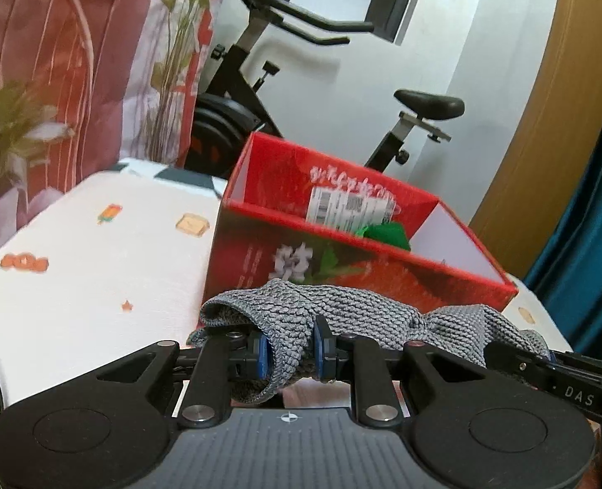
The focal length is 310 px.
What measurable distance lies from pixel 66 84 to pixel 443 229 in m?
0.545

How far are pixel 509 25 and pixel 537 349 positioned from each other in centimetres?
116.2

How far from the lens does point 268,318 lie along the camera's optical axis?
0.121m

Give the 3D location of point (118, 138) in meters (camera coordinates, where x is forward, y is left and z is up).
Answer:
(0.460, 0.321, 0.189)

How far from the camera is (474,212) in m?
0.835

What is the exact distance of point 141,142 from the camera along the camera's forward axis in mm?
556

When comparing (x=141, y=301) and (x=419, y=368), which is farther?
(x=141, y=301)

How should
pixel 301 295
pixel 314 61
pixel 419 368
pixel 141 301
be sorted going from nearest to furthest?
pixel 419 368, pixel 301 295, pixel 141 301, pixel 314 61

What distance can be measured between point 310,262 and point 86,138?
384 mm

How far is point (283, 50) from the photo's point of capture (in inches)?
41.28

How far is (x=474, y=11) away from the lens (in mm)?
911

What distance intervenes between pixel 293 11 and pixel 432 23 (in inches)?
30.41

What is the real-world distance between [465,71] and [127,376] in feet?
4.535

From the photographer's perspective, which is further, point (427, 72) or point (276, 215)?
point (427, 72)

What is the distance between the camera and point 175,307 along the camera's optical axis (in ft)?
0.904

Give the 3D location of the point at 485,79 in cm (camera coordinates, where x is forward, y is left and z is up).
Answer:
(86.0, -66.9, 59.3)

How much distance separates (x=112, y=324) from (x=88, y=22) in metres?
0.352

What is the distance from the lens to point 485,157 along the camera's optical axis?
32.62 inches

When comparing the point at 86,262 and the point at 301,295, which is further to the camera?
the point at 86,262

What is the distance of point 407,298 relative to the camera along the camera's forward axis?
10.18 inches

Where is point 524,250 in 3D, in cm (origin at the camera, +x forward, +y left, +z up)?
(82.7, -73.1, -1.7)

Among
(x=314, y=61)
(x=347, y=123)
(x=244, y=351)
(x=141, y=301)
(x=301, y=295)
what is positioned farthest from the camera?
(x=347, y=123)

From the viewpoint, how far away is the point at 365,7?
1.054 m
